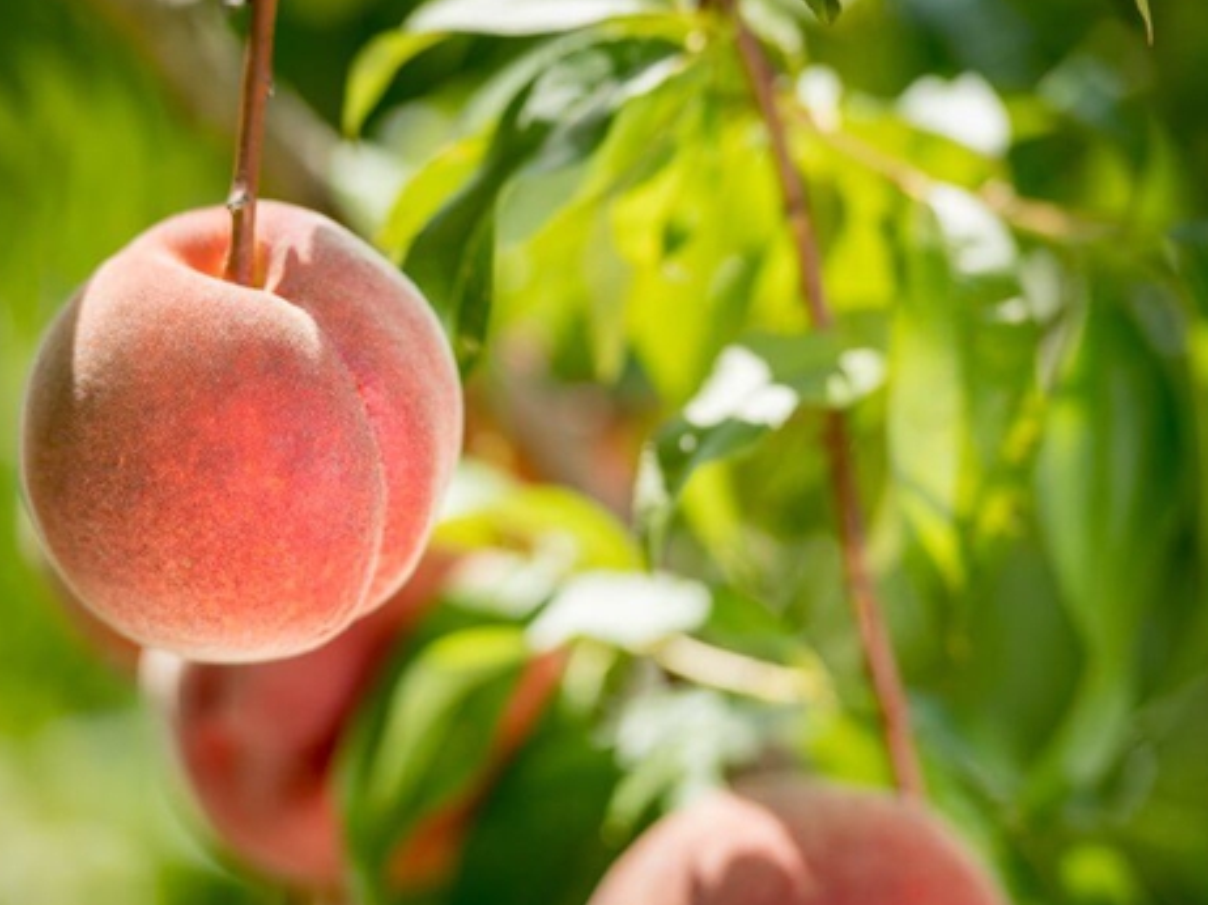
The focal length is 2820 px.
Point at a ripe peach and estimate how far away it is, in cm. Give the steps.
Pixel: (241, 438)
Edge pixels: (111, 626), (367, 249)
Size in the image = √((367 − 111)² + (626 − 249)²) = 456 px
Real size ≈ 7.0 cm
Depth = focal length × real size / size in the image = 2820 × 7.0 / 456 = 43.3 cm
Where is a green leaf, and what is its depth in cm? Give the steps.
Pixel: (1107, 521)
Edge pixels: (1091, 783), (1117, 286)
Size in the image = √((1117 − 1091)² + (783 − 286)²) = 498 px
Real size ≈ 10.4 cm
Depth = focal length × real size / size in the image = 2820 × 10.4 / 498 = 58.9 cm
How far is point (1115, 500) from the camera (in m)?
0.589
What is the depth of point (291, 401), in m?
0.428
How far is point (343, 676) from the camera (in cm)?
66.5
